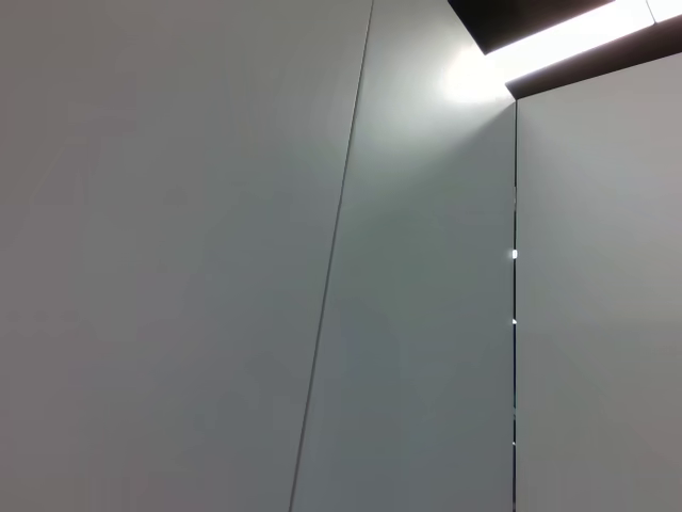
Pick the farther one: the bright ceiling light strip at <575, 32> or the spot at pixel <396, 430>.
bright ceiling light strip at <575, 32>

Checking: how far is the spot at pixel <583, 210> from the bright ceiling light strip at <575, 32>? (Unit: inches) Just the number.
54.7

Which of the spot at pixel <346, 488> and the spot at pixel <583, 210> is the camera farther from?
spot at pixel <583, 210>

Estimate depth: the spot at pixel <553, 408>. (Unit: inches) Just the number.
34.3

Depth estimate for the spot at pixel <188, 318>, please. (Unit: inches) Just the number.
16.7

How far is the spot at pixel <163, 142> from me, looking through this camera? (Unit: inches) Just the number.
16.5

What distance is the spot at pixel <204, 152> from the camera at? (Unit: inches) Just the number.
17.7

Find the distance between the spot at pixel <346, 488> and the spot at pixel <396, 430>. (Unit: inches) Just the number.
3.9

